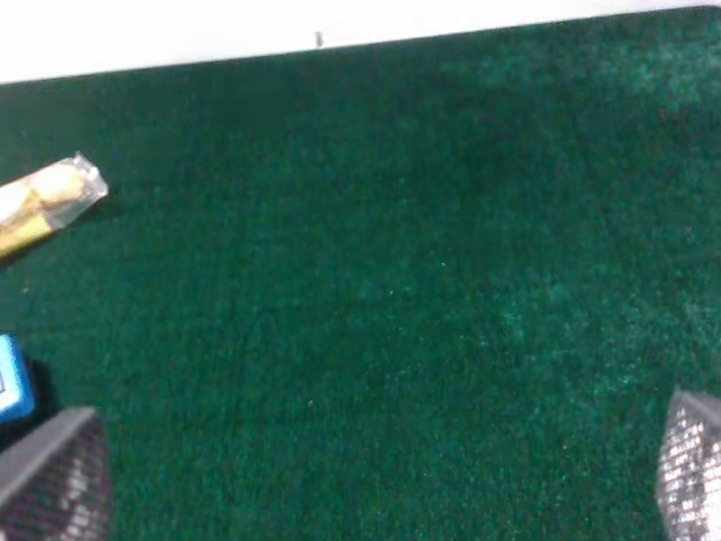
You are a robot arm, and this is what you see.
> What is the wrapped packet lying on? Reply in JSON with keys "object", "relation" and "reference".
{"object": "wrapped packet", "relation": "on", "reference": "dark green surface"}
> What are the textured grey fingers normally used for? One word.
Gripping
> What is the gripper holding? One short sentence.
The gripper isn't holding anything.
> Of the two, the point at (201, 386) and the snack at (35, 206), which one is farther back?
snack at (35, 206)
